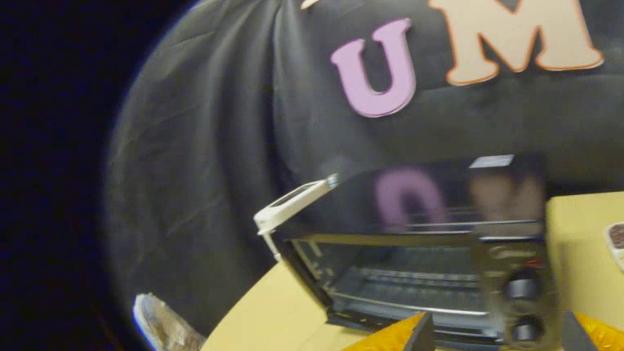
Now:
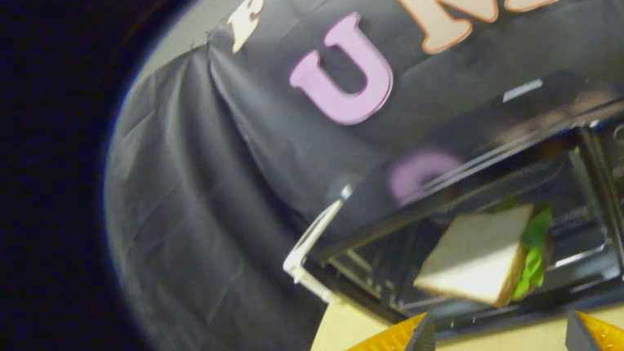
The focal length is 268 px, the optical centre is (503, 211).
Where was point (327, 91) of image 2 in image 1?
[357, 79]
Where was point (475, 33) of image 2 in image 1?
[498, 78]
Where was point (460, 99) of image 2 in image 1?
[461, 133]
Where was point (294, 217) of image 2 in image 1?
[283, 173]
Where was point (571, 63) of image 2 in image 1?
[572, 133]
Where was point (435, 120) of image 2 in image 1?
[433, 143]
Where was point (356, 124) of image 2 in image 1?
[369, 118]
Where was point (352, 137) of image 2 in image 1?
[361, 128]
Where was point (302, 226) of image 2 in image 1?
[286, 185]
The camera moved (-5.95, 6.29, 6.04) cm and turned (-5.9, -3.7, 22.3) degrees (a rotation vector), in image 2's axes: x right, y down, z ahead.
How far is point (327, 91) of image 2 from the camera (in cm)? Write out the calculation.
Same point in image 1: (357, 79)
Lens distortion: too large to triangulate
Depth ≈ 55.6 cm
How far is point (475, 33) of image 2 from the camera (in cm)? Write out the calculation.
Same point in image 1: (498, 78)
Lens distortion: too large to triangulate
Depth ≈ 47.5 cm
